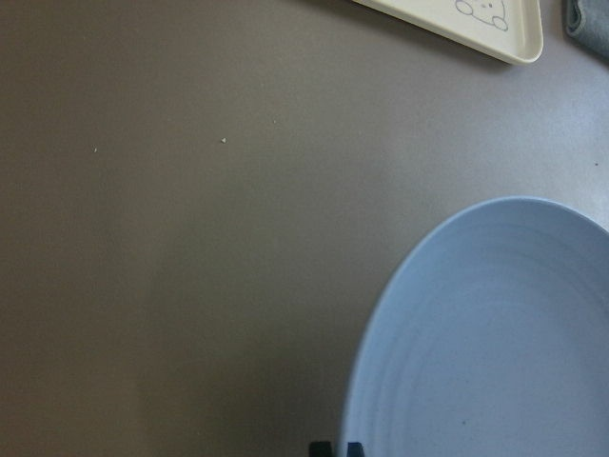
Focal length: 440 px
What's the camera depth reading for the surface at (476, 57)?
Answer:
0.357 meters
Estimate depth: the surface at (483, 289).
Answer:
0.208 meters
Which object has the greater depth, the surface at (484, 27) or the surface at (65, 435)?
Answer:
the surface at (484, 27)
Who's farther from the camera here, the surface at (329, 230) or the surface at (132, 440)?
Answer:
the surface at (329, 230)
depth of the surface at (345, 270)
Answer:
0.266 meters
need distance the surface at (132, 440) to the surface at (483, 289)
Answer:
0.176 meters
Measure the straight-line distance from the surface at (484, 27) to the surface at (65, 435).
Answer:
0.400 meters
